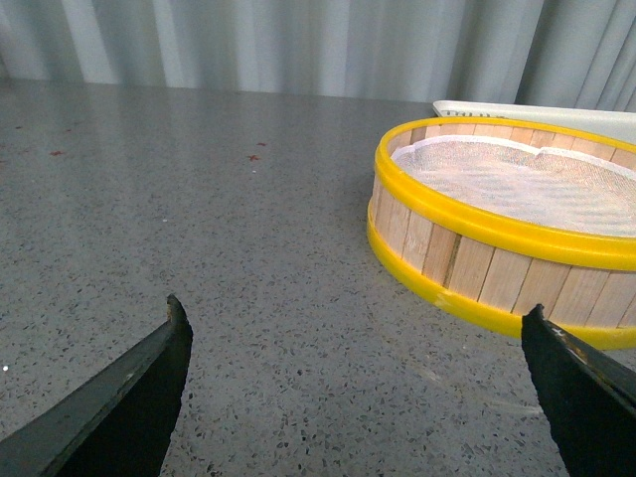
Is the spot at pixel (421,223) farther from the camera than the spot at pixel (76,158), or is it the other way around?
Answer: Farther: the spot at pixel (76,158)
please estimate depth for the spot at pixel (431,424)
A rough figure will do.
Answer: About 17 cm.
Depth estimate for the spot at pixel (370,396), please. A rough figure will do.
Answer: 18 cm, roughly.
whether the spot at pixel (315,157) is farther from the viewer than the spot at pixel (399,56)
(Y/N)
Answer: N
